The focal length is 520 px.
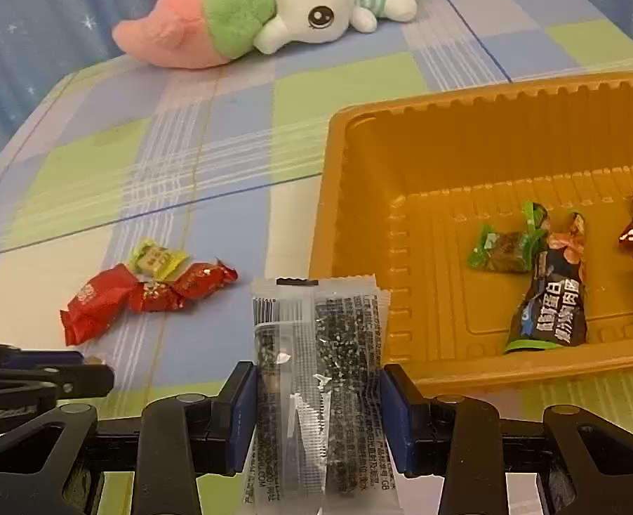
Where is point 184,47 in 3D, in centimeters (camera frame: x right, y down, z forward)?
(-15.2, -24.1, 55.9)

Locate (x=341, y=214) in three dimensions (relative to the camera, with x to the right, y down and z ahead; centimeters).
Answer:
(1.4, -2.3, 28.5)

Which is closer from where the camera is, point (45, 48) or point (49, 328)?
point (49, 328)

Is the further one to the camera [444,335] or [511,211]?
[511,211]

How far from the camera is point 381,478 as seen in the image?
125 millimetres

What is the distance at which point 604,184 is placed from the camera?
325 millimetres

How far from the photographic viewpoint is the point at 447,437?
3.68 inches

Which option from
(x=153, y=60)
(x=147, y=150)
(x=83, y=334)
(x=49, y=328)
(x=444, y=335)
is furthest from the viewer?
(x=153, y=60)

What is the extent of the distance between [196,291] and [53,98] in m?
0.582

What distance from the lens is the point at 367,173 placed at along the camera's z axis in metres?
0.349

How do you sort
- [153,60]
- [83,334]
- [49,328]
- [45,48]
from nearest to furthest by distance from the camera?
[83,334] → [49,328] → [153,60] → [45,48]

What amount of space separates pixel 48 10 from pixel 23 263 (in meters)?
0.557

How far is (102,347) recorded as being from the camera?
350 mm

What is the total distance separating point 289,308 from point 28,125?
0.714 m

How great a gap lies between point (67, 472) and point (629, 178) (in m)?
0.373

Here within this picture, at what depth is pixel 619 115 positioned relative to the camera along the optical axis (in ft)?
1.012

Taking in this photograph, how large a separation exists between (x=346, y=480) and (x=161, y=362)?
23.0cm

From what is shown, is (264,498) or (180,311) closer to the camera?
(264,498)

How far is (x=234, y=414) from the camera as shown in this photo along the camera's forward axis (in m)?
0.100

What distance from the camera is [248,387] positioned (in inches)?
4.72

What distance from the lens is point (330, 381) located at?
0.135 m

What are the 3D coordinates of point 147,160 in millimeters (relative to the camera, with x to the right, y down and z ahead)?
(-168, -96, 501)

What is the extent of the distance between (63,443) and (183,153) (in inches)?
17.48
